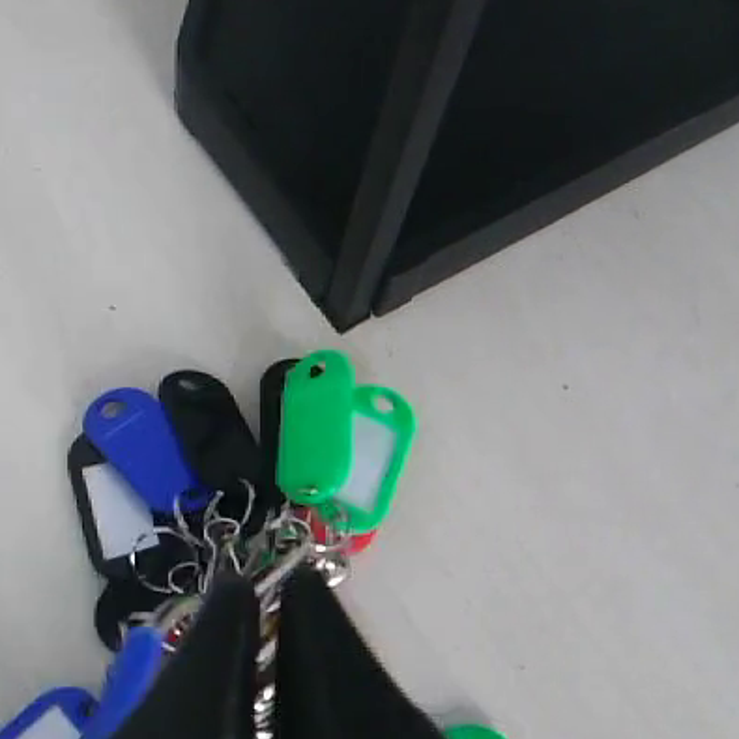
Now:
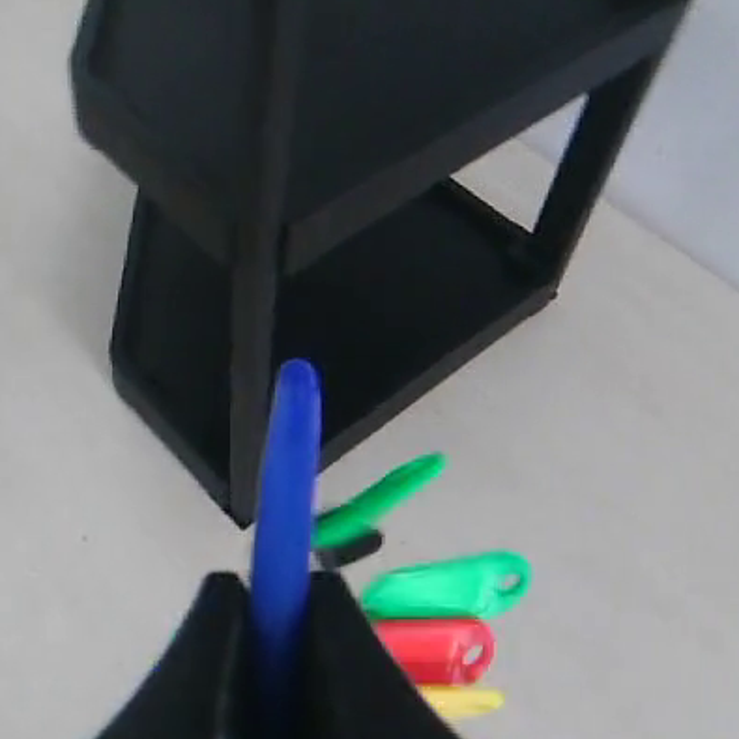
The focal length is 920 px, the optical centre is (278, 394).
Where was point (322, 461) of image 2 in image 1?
[467, 253]
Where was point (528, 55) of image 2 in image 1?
out of view
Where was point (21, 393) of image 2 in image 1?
[40, 93]
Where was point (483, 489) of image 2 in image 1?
[692, 330]
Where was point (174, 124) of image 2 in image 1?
out of view
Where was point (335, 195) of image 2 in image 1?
out of view
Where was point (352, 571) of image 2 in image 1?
[492, 416]
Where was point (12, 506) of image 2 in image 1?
[9, 246]
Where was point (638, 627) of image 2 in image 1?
out of view
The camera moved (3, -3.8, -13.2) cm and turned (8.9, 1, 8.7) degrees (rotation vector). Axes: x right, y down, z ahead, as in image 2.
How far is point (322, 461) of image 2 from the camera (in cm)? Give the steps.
Same point in image 1: (467, 253)
Lens distortion: small
Without the rotation = (467, 253) rotated by (-8.9, -1, -8.7) degrees = (436, 371)
Shift in x = 436 - 322 = 114 px
Pixels from centre = 436 - 278 = 158 px
Depth = (focal length * move right - pixels from centre * move ahead) / shift = (920 * 3 - 158 * (-13.2)) / 114 = (2760 - (-2085.6)) / 114 = 4845.6 / 114 = 42.5 cm
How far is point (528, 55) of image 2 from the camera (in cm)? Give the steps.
Same point in image 1: out of view, so can't triangulate
Depth by eye: about 33.3 cm
